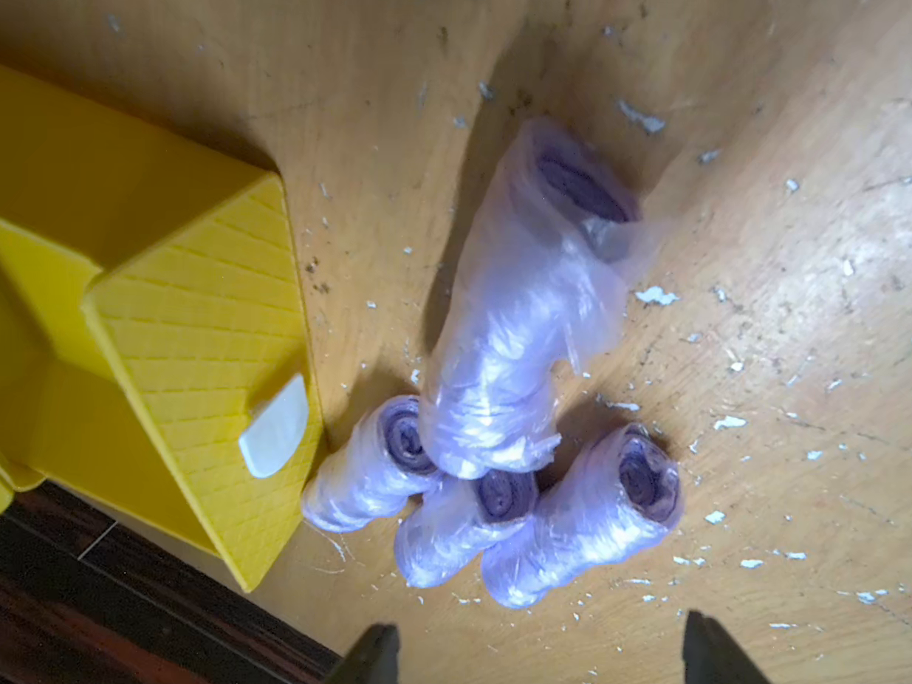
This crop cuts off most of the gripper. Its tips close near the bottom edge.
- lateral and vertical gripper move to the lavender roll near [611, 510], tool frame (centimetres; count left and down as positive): (-2.5, 2.1)
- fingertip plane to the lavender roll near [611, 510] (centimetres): 6.0
